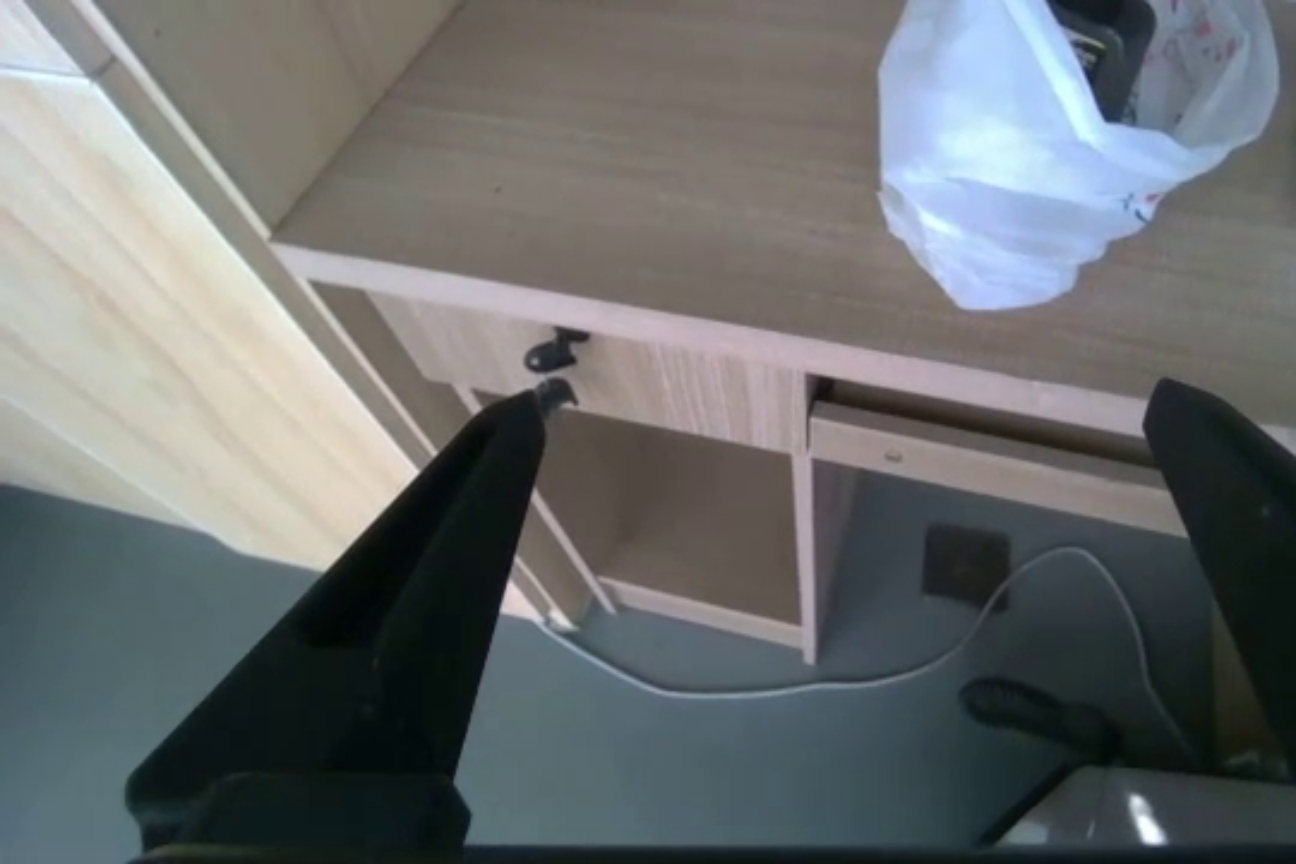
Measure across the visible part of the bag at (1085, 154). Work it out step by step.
Real size ≈ 15.0 cm
Endpoints: (882, 154), (1225, 154)
Size in the image = 1225 − 882 = 343 px
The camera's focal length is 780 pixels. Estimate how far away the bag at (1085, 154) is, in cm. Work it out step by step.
Distance from the camera = focal length × real size / size in the image = 780 × 15.0 / 343 = 34.1 cm
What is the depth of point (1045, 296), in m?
0.372
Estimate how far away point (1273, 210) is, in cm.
43.6
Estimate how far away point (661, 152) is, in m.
0.475
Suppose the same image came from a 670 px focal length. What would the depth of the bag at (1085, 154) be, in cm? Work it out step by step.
Distance from the camera = focal length × real size / size in the image = 670 × 15.0 / 343 = 29.3 cm
